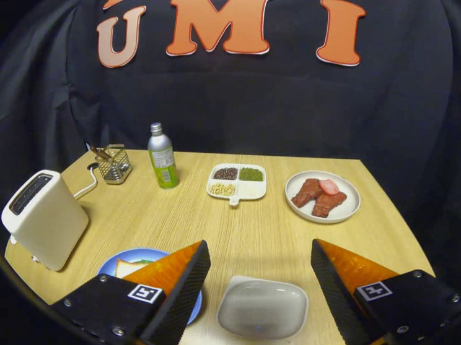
### Could you estimate how far the blue plate is from the camera?
A: 28.8 centimeters
B: 6.6 centimeters
C: 13.8 centimeters
D: 60.1 centimeters
A

### Check whether the white tray near x=251, y=189 measures more than 30 centimeters from side to side.
A: Yes
B: No
B

### Distance of the green-labelled bottle from the lens?
A: 84.9 centimeters
B: 26.0 centimeters
C: 153.6 centimeters
D: 47.0 centimeters
D

### What's the distance between the green-labelled bottle near x=160, y=146 and the white tray near x=251, y=189?
A: 27.4 centimeters
B: 13.0 centimeters
A

